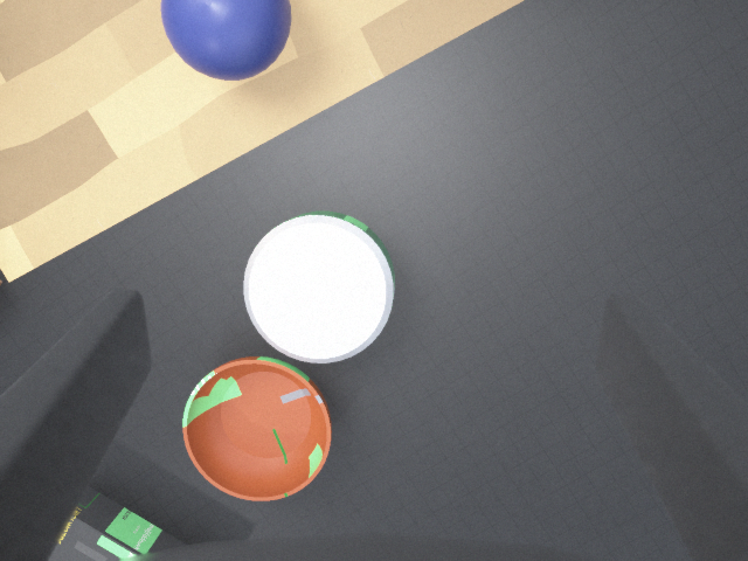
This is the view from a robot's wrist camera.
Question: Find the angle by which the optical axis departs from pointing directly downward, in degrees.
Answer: 11°

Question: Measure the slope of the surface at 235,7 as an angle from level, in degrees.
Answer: 23°

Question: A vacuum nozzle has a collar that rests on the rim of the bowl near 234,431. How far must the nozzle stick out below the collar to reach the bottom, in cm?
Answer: 2.6 centimeters

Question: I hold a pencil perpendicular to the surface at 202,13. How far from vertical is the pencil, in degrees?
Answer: 10°

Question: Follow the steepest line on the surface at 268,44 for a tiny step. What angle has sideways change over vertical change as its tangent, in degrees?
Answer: 24°

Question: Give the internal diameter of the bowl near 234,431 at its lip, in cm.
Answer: 8.3 centimeters

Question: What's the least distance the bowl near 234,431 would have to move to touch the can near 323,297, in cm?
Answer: 0.6 centimeters

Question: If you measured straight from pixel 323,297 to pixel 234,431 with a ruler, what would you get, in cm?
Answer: 11.5 centimeters

